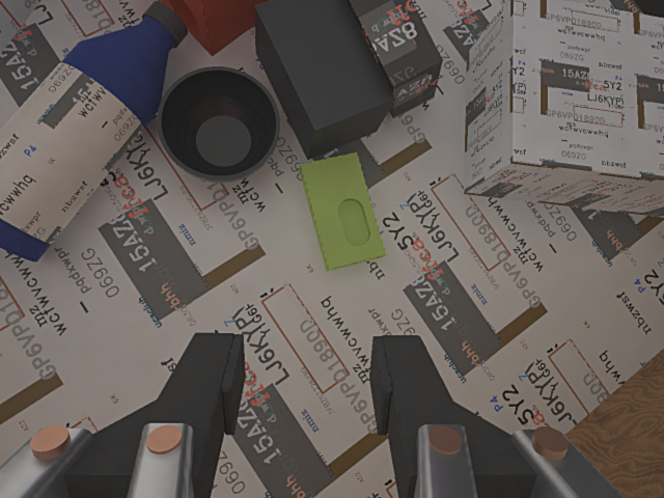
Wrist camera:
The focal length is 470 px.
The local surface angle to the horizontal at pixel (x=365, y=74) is 0 deg.
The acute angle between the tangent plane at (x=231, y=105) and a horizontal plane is 43 deg.
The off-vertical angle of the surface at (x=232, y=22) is 0 deg.
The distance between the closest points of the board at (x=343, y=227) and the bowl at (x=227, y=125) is 2.4 cm.
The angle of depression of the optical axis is 77 deg.
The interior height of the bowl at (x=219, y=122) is 3.4 cm.
